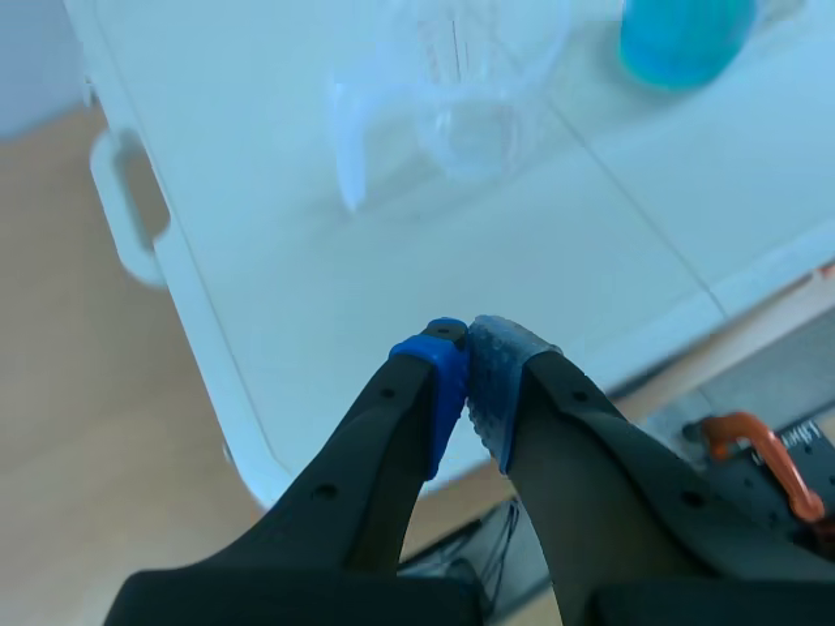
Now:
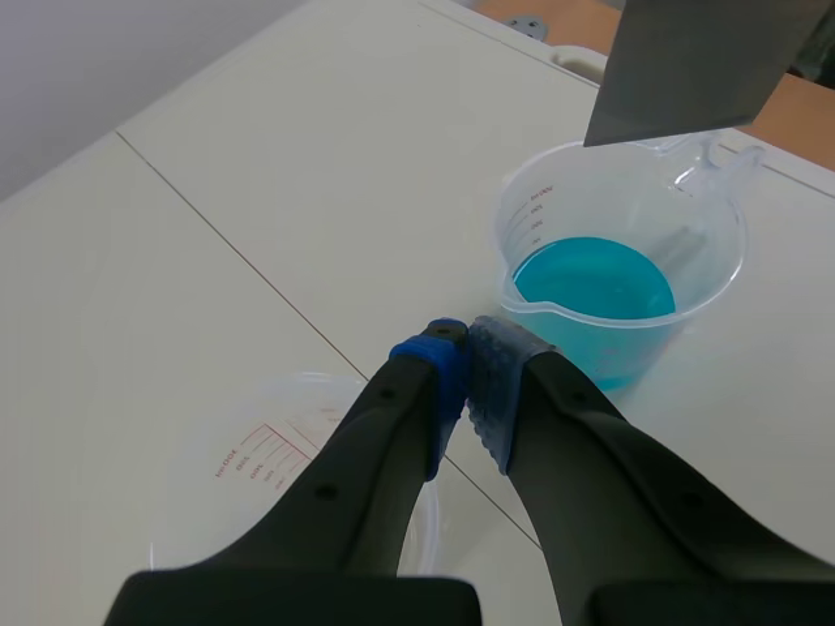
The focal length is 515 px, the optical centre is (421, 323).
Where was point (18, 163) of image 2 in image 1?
out of view
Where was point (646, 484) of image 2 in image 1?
on the gripper
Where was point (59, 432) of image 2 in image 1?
[257, 46]
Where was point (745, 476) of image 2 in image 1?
[759, 157]
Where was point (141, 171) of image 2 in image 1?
out of view
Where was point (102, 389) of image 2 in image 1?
[291, 24]
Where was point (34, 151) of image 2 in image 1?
out of view
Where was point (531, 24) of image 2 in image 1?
out of view
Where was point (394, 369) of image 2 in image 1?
on the gripper
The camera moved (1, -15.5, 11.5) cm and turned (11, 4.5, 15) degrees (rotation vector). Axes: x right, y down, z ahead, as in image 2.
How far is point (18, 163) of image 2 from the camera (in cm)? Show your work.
In image 1: out of view, so can't triangulate
Depth by eye ~ 50.0 cm
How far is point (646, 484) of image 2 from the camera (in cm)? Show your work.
In image 1: it moves with the camera, so can't triangulate
Depth by eye ~ 6.7 cm
